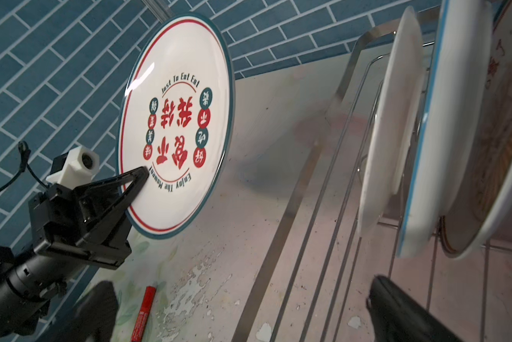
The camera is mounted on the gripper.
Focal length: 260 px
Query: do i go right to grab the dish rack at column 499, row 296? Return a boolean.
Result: true
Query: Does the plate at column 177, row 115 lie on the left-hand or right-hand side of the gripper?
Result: left
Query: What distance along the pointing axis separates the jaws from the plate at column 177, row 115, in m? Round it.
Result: 0.18 m
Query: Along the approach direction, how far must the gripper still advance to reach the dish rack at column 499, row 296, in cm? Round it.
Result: 6 cm
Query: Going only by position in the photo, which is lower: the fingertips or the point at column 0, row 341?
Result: the point at column 0, row 341
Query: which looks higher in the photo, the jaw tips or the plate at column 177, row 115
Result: the plate at column 177, row 115
